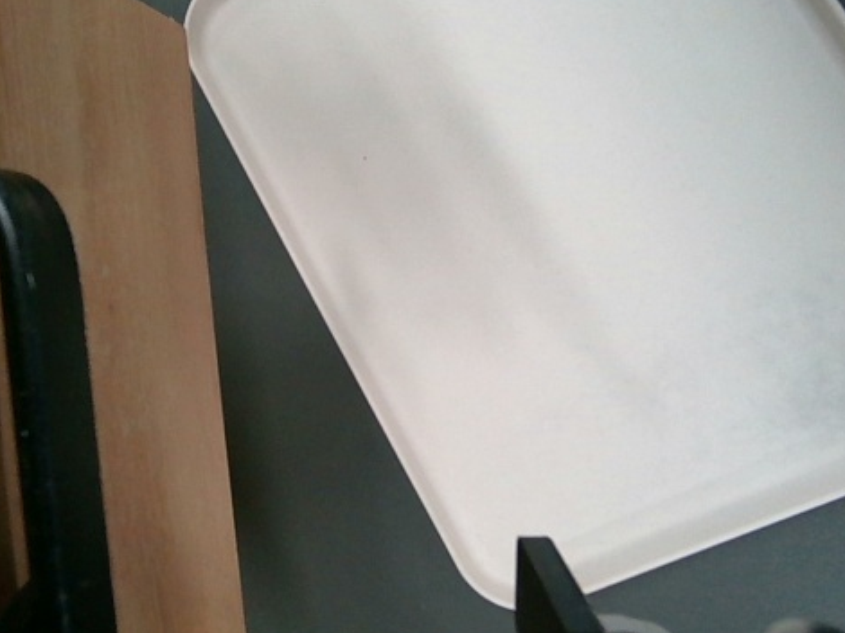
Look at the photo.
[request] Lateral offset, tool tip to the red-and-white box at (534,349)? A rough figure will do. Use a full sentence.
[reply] This photo doesn't show any red-and-white box.
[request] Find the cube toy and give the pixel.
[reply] I don't see a cube toy.
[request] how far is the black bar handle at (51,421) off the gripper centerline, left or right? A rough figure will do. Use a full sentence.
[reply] The horizontal offset in the image from the tool tip to the black bar handle at (51,421) is 4 centimeters to the left.
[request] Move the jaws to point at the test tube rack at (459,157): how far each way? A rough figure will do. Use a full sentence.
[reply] The camera can't see the test tube rack from here.
